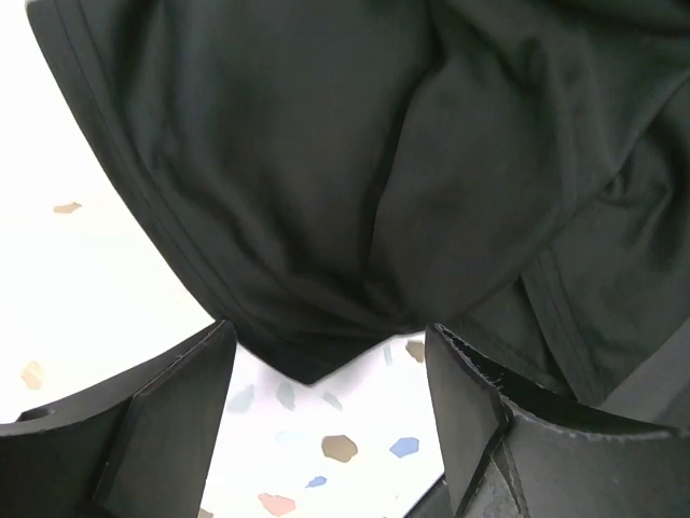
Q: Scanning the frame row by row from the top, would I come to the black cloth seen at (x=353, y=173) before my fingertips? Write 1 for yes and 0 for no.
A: 1
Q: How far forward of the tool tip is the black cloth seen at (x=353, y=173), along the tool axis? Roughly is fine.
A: approx. 7 cm
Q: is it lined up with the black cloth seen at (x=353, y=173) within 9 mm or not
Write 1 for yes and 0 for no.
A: 0
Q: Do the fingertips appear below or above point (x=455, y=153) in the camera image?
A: below
